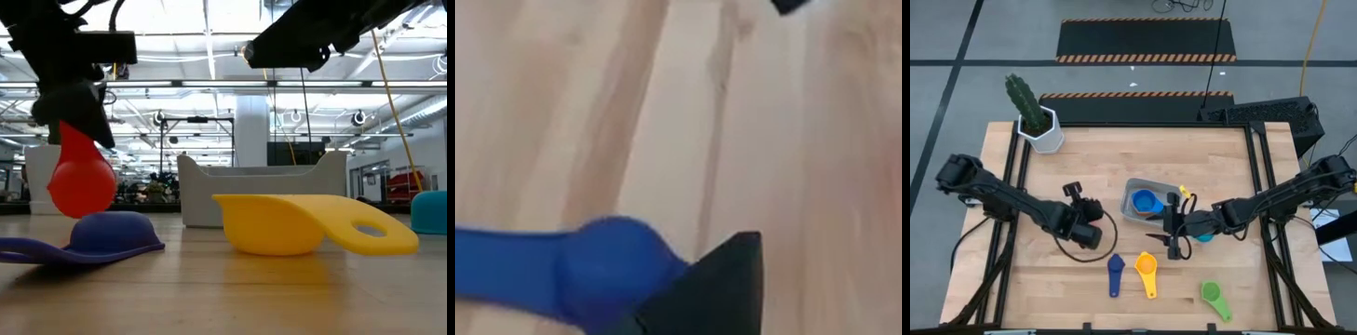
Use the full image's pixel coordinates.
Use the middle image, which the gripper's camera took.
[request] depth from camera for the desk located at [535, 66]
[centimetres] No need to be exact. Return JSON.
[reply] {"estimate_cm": 40}
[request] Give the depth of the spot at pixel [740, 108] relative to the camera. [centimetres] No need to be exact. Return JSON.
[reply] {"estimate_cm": 37}
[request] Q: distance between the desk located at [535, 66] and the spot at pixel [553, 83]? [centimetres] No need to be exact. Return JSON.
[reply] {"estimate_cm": 2}
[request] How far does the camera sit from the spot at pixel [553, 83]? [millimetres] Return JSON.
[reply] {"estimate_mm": 390}
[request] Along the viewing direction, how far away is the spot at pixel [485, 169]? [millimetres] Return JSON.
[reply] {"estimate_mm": 348}
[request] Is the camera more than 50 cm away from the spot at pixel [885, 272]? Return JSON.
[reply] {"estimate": false}
